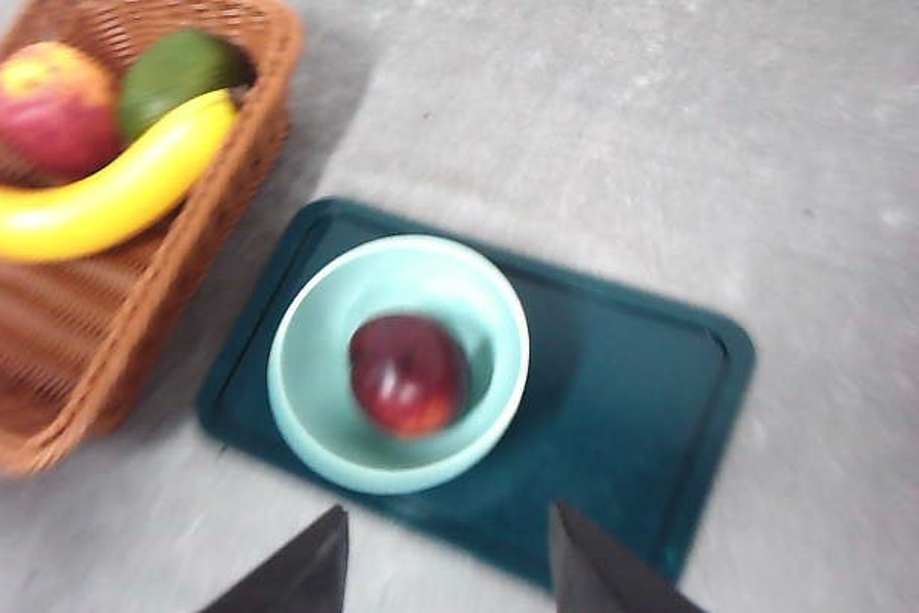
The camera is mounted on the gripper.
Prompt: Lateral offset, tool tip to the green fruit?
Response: 5.8 in left

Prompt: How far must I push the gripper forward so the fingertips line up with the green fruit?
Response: about 12.0 in

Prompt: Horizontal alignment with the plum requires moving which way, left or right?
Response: left

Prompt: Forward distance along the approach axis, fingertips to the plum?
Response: about 7.1 in

